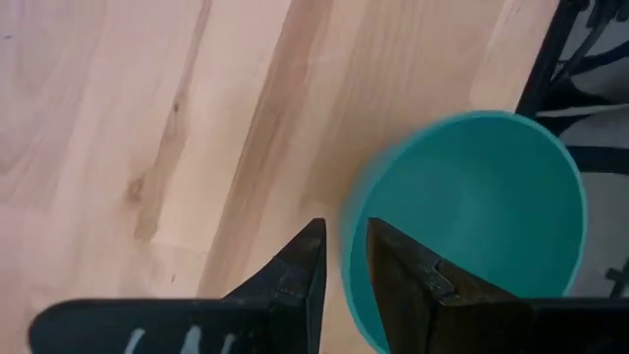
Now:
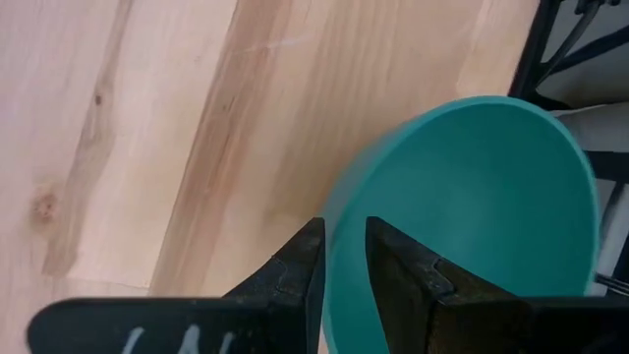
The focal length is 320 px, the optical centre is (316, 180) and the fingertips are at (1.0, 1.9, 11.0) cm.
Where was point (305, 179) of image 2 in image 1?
[333, 172]
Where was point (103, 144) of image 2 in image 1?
[179, 141]
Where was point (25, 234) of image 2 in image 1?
[122, 209]
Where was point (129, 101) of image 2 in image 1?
[198, 108]
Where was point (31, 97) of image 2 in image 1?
[130, 105]
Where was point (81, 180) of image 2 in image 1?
[162, 168]
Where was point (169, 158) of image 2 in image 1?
[227, 153]
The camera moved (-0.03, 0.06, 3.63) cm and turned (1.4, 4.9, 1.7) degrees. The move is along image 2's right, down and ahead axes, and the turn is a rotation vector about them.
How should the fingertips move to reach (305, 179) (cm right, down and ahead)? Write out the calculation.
Same point in image 1: (333, 172)
Lens distortion: small
Corrected for the turn = (333, 172) rotated by (-1.4, -4.9, -1.7) degrees = (305, 180)
Disparity in y = 180 − 179 = 1 px, too small to triangulate
Depth ≈ 18.0 cm
Right of the camera = (x − centre x) × depth / focal length = (305 − 316) × 18.0 / 320 = -0.6 cm
Down from the camera = (y − centre y) × depth / focal length = (179 − 180) × 18.0 / 320 = -0.1 cm
From the fingertips = (right, down, depth) − fingertips = (-0.6, -0.1, 18.0) − (1.0, 1.9, 11.0) = (-1.6, -2.0, 7.0) cm
Would the fingertips close on that exact spot? no
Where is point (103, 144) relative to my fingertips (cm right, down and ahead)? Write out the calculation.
Same point in image 1: (179, 141)
Lens distortion: small
Corrected for the turn = (179, 141) rotated by (-1.4, -4.9, -1.7) degrees = (145, 152)
Disparity in x = 145 − 103 = 42 px
Pixels from centre = 145 − 316 = -171 px
Depth = (focal length × move right − pixels from centre × move ahead) / disparity = (320 × (-0.03) − (-171) × 3.63) / 42 = (-9.6 − (-620.73)) / 42 = 611.13 / 42 = 14.6 cm
Right of the camera ≈ -9.9 cm
Down from the camera ≈ -1.7 cm
From the fingertips = (right, down, depth) − fingertips = (-9.9, -1.7, 14.6) − (1.0, 1.9, 11.0) = (-10.9, -3.6, 3.6) cm
Would the fingertips close on that exact spot? no
